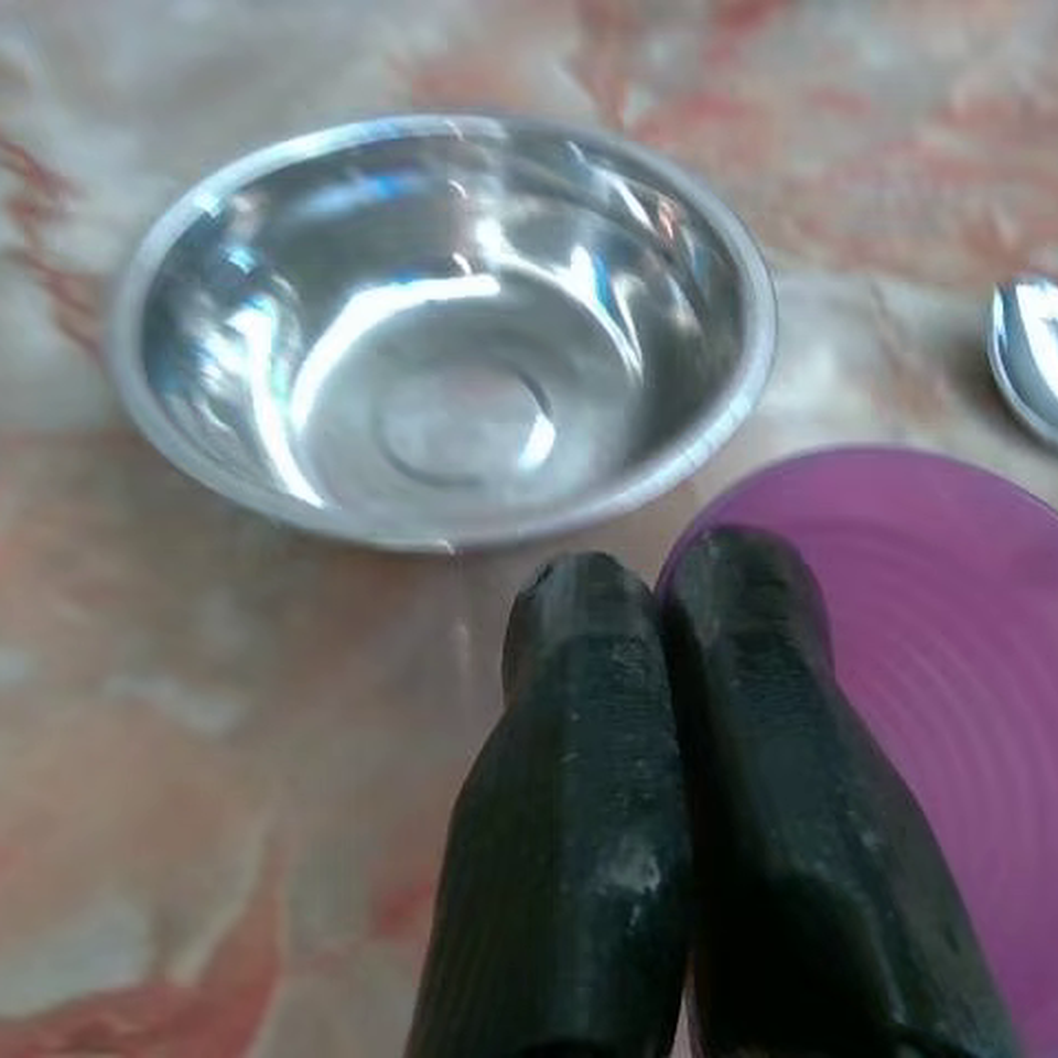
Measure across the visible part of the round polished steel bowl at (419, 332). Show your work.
Real size ≈ 14.4 cm
Edge pixels: (109, 320), (774, 346)
Size in pixels = sqrt((774 - 109)^2 + (346 - 320)^2) = 666 px
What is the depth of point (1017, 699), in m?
0.135
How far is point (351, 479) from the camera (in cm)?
22.2
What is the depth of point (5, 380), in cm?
24.4
